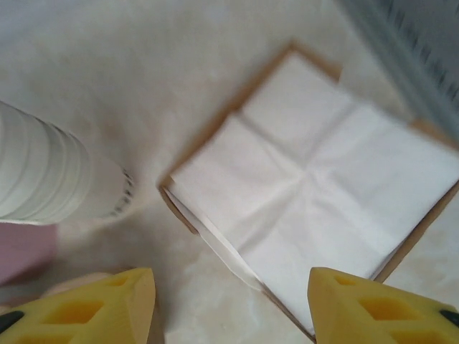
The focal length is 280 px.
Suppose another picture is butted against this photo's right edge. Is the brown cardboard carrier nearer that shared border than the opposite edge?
yes

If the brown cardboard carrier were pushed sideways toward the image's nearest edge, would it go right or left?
right

